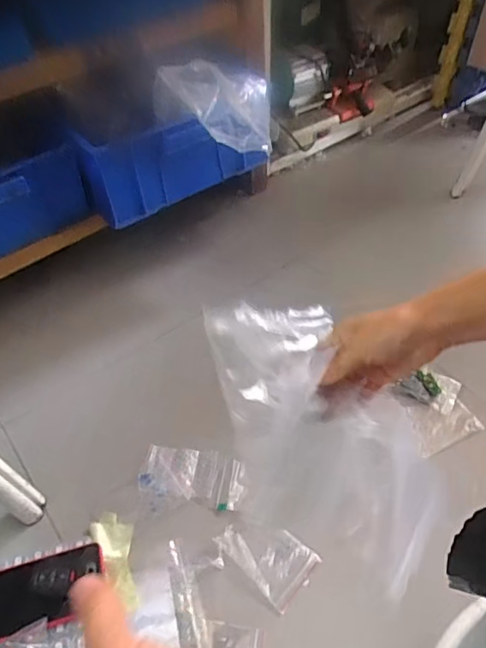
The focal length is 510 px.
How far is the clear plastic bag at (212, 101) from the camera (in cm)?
81.1
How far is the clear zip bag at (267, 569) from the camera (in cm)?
63.1
